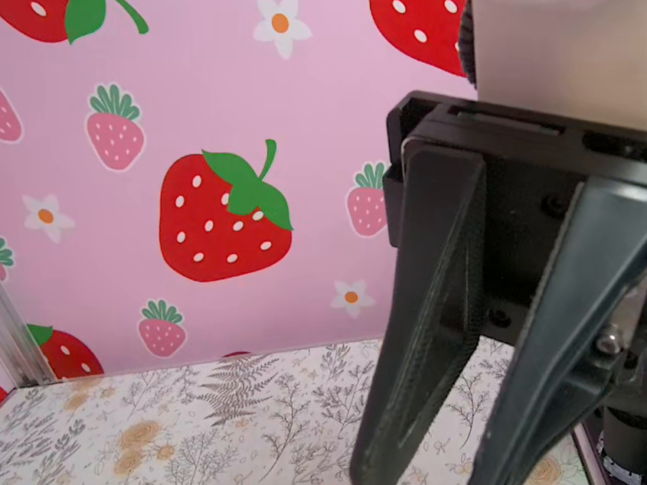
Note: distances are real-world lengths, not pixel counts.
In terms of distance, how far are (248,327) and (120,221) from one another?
0.680 feet

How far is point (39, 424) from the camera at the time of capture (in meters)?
0.716

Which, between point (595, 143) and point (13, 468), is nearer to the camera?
point (595, 143)

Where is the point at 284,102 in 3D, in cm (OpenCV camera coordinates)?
(-3.9, -15.3, 64.3)

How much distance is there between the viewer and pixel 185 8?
2.041 ft

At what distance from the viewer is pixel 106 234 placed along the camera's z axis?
29.69 inches

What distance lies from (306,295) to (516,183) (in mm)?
622

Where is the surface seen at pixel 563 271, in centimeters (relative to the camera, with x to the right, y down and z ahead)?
(5.3, 0.6, 10.5)

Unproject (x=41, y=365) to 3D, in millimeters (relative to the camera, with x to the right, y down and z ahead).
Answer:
(-393, 170, 852)

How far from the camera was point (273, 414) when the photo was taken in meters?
0.605

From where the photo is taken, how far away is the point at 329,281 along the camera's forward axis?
72.8 cm

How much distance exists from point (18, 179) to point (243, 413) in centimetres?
39.6

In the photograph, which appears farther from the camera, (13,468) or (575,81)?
(13,468)

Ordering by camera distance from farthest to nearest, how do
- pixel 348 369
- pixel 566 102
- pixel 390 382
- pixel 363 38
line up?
pixel 348 369 > pixel 363 38 > pixel 566 102 > pixel 390 382

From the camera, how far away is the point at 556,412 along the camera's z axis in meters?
0.124

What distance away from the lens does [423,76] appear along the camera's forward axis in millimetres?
600

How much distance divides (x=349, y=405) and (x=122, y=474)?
242mm

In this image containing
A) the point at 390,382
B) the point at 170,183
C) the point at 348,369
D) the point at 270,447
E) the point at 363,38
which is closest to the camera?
the point at 390,382

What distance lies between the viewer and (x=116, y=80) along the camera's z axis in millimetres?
669

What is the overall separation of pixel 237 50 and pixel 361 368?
375 mm

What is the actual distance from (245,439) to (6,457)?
0.949 feet

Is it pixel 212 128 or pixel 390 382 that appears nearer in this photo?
pixel 390 382

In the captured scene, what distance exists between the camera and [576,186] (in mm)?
117
